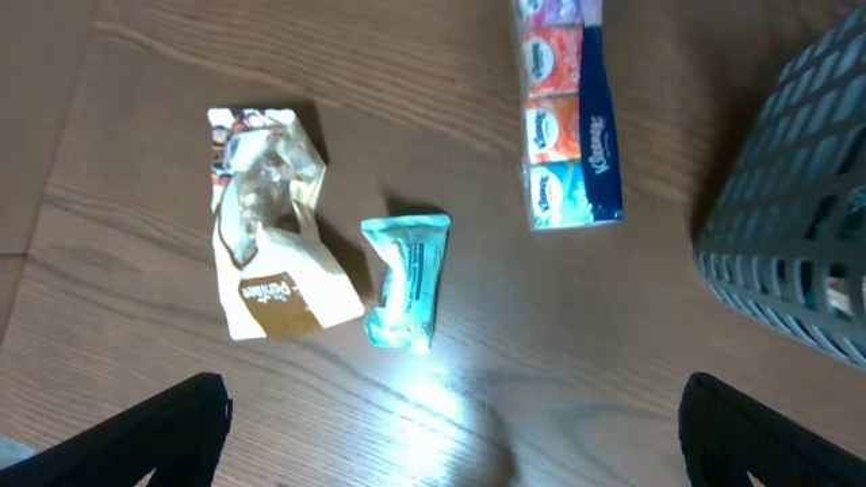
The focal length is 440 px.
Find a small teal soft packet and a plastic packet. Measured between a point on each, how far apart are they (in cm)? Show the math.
Small teal soft packet: pixel (407, 238), depth ≈ 38.0 cm
Plastic packet: pixel (287, 291), depth ≈ 39.4 cm
Gap in the image plane ≈ 11.9 cm
Depth gap = 39.4 − 38.0 = 1.4 cm
Distance = √(gap in the image plane² + depth gap²) = √(11.9² + 1.4²) = 12.0 cm
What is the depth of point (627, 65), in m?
0.403
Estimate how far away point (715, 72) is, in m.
0.395
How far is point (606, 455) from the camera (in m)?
0.407
